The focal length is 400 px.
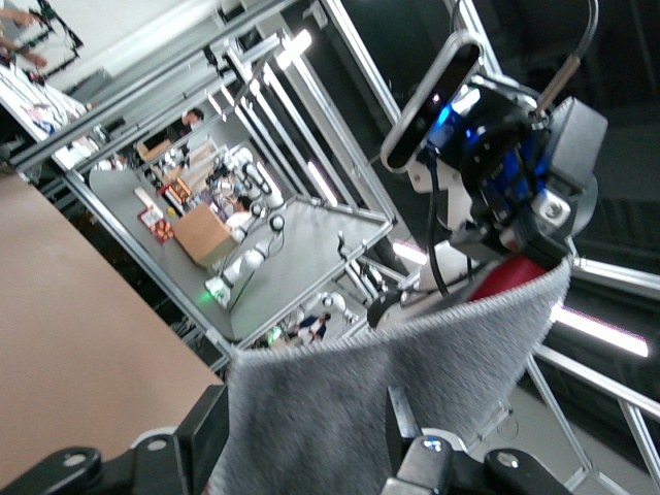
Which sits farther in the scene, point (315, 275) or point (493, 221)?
point (315, 275)

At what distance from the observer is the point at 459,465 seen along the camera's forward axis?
0.110 m

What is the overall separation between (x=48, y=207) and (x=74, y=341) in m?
0.626

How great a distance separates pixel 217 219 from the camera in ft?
9.510

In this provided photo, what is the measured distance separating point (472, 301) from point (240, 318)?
2417 mm

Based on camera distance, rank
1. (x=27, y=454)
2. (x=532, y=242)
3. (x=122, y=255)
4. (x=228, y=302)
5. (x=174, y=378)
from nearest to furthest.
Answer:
(x=532, y=242)
(x=27, y=454)
(x=174, y=378)
(x=122, y=255)
(x=228, y=302)

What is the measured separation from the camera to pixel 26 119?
180.8 cm

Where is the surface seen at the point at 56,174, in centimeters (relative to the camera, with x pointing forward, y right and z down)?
(182.9, -128.0, -35.6)

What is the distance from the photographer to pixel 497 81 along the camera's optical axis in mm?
331

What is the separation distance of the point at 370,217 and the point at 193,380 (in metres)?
1.390

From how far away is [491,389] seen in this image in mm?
180

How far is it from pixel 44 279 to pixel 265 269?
1958 mm

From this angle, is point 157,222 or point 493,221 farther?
point 157,222

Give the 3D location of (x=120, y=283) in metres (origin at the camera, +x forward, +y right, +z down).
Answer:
(1.336, -0.716, 0.105)

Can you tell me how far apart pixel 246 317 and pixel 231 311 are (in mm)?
246

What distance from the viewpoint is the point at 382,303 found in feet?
2.467

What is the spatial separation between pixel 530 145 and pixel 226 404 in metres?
0.245

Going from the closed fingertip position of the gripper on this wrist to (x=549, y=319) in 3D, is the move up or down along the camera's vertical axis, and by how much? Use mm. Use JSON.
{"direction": "up", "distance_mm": 30}

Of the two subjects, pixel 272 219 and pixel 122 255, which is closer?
pixel 122 255

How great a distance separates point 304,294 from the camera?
224.8cm

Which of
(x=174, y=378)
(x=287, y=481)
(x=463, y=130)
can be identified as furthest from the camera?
(x=174, y=378)

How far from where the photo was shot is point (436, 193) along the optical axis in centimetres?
37.1

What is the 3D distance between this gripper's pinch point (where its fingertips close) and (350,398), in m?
0.018

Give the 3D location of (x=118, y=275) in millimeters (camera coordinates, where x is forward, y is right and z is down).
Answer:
(1365, -739, 82)

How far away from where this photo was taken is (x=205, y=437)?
0.419ft

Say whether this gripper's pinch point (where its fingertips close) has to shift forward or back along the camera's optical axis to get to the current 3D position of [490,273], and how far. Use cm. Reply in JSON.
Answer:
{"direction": "forward", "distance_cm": 7.0}

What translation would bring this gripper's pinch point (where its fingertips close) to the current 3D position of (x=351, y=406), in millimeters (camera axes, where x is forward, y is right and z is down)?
(4, 18, 3)
